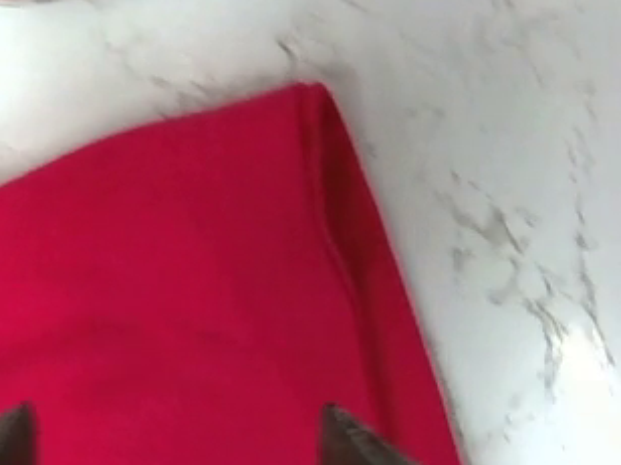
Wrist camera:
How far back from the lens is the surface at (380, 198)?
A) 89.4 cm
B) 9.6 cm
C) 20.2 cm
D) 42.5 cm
C

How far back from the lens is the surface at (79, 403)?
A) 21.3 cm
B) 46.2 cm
A

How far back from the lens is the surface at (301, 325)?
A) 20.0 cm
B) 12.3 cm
A

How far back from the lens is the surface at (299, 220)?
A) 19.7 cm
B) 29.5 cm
A

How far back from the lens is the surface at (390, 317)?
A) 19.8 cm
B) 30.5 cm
A

